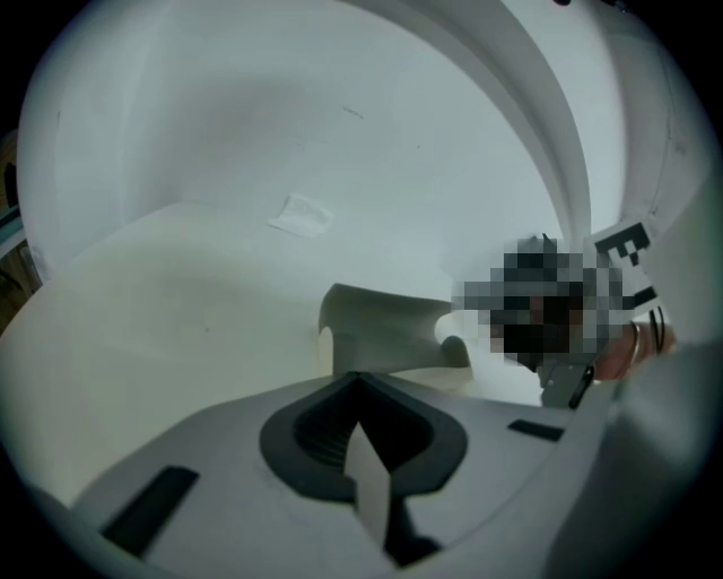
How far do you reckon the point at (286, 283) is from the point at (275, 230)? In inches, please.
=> 6.8
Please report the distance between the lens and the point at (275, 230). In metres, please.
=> 0.312
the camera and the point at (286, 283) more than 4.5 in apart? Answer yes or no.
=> Yes.
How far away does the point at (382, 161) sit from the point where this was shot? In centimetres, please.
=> 34.5
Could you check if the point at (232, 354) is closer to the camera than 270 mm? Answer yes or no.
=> Yes.
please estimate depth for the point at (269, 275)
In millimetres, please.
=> 204
